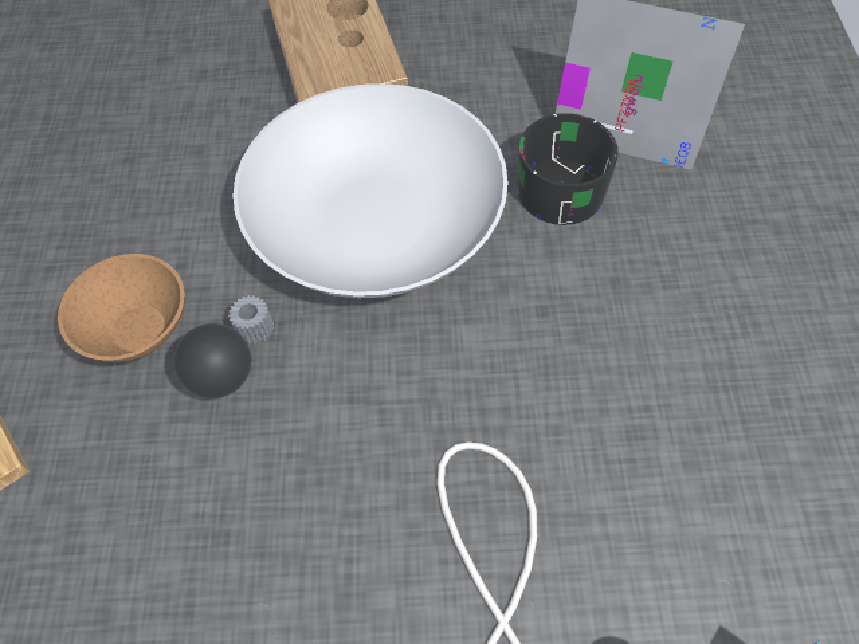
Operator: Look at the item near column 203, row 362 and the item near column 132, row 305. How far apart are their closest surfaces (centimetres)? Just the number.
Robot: 0.9
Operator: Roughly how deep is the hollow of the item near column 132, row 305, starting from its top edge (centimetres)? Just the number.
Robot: 3.1
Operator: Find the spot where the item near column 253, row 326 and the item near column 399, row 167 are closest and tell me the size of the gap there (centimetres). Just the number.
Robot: 2.3
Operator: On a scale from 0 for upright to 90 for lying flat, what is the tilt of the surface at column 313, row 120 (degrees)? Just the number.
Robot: 34
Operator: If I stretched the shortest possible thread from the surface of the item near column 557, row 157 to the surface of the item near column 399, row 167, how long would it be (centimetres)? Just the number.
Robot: 1.2
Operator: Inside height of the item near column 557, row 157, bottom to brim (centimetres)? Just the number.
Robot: 4.4
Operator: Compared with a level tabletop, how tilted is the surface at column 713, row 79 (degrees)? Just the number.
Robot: 75
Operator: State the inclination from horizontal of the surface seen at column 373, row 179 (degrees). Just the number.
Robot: 1
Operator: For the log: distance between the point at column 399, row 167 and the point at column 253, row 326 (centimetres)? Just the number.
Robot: 18.0
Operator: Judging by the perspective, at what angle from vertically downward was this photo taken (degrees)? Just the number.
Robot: 30
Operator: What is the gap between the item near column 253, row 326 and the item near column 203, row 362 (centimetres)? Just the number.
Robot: 0.5
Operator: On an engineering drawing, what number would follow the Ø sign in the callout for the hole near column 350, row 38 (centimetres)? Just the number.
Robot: 2.2
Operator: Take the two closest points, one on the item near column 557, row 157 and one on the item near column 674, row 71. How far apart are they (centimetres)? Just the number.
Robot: 1.9
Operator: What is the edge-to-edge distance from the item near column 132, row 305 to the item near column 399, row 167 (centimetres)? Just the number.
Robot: 5.0
